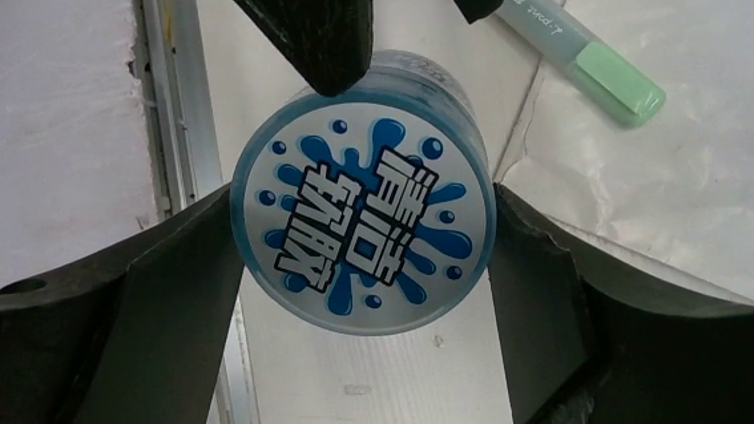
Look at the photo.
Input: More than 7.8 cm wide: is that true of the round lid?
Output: No
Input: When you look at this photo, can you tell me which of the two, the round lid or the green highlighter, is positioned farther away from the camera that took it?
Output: green highlighter
